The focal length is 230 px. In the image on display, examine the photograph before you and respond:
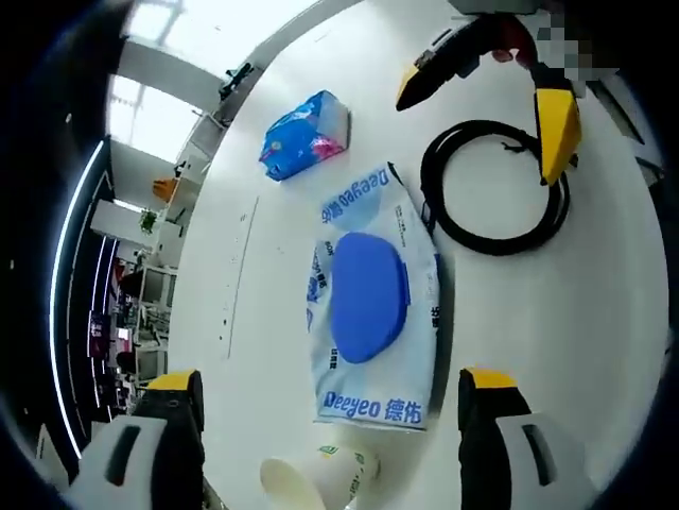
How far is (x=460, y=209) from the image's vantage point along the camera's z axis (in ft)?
0.525

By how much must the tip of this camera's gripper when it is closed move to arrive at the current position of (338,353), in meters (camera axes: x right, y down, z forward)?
(0.005, 0.024, 0.058)

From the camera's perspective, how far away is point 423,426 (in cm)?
11.8

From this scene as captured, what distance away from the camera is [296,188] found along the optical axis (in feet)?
1.027

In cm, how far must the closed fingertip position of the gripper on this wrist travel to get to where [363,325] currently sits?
5.1

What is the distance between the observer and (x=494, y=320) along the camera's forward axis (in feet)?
0.417

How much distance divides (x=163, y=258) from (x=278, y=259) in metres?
2.424

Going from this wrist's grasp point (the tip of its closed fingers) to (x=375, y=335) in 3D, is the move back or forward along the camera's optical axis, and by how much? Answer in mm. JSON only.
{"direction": "forward", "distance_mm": 36}

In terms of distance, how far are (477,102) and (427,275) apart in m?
0.206

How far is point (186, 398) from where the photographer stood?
0.208 feet

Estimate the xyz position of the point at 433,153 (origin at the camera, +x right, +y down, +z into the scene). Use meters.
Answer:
(0.088, -0.102, 0.173)

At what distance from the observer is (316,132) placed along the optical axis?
0.775ft

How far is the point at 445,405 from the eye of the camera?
13.1 centimetres

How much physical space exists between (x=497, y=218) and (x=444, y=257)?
0.056 m

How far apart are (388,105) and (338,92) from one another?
14.7cm

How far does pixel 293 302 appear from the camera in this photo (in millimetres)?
260

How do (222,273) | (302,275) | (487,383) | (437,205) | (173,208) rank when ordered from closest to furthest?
(487,383)
(437,205)
(302,275)
(222,273)
(173,208)

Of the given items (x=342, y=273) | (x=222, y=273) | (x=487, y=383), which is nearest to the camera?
(x=487, y=383)

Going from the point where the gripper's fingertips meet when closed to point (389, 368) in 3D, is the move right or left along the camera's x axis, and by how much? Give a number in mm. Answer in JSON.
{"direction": "right", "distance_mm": 41}

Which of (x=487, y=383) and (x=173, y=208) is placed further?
(x=173, y=208)

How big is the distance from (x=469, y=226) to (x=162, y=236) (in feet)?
9.146

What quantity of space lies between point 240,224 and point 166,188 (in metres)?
2.606

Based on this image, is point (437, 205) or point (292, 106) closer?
point (437, 205)

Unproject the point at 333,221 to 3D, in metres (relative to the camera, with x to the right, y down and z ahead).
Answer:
(-0.003, -0.044, 0.220)

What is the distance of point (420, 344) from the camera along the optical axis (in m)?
0.138

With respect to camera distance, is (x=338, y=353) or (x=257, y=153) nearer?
(x=338, y=353)

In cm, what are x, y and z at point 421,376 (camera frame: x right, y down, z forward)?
(5.7, 7.5, 13.1)
